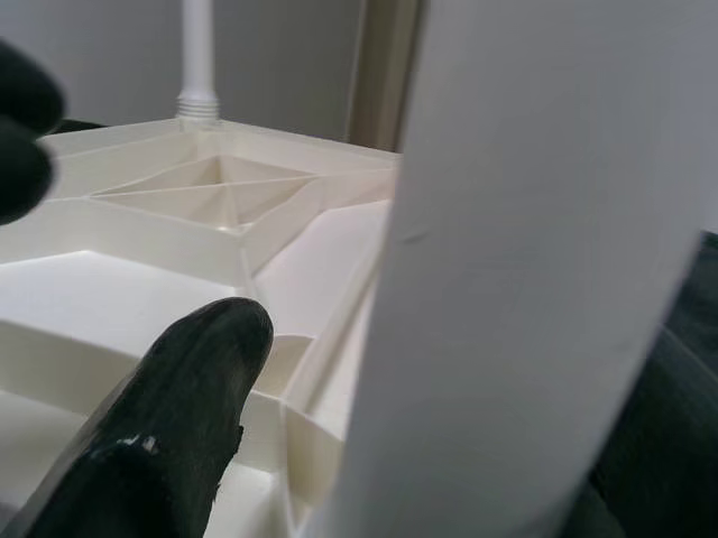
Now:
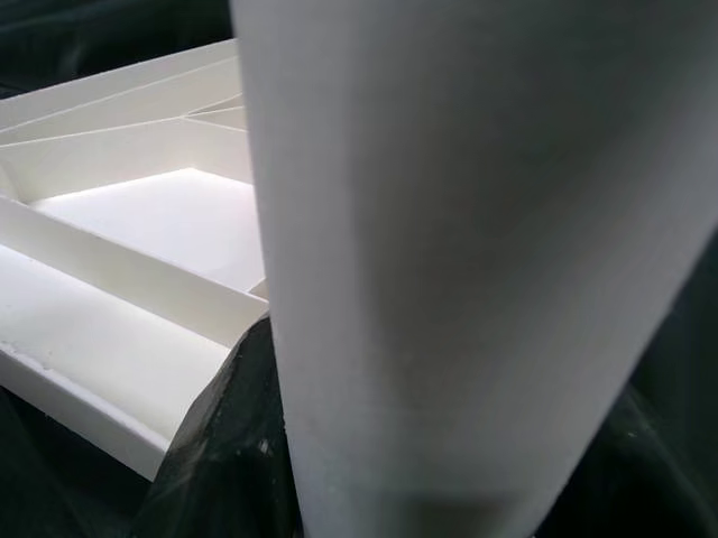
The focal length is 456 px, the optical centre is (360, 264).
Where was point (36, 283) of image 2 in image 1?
out of view
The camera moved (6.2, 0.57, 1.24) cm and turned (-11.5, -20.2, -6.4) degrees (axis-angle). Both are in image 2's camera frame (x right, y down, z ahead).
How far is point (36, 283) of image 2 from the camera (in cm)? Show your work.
In image 1: out of view, so can't triangulate
Depth ≈ 19.4 cm
